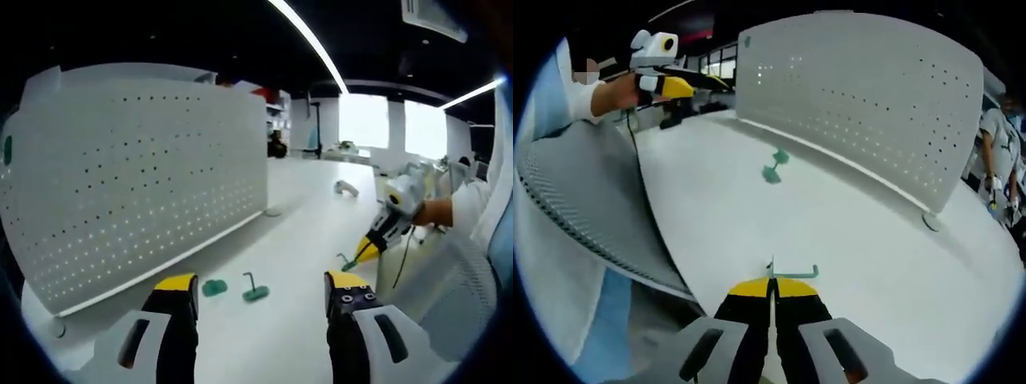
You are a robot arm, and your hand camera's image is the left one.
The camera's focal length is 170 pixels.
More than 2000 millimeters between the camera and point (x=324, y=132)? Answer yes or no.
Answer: yes
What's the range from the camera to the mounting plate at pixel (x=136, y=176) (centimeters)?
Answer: Looks like 23.1 centimeters.
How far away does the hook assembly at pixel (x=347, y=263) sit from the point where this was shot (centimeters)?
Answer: About 30.2 centimeters.
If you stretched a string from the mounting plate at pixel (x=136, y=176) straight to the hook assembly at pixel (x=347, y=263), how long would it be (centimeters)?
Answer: Straight line: 43.3 centimeters.
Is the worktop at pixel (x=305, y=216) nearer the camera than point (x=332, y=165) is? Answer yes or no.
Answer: yes
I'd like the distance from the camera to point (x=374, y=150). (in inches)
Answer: About 164.6 inches from the camera.
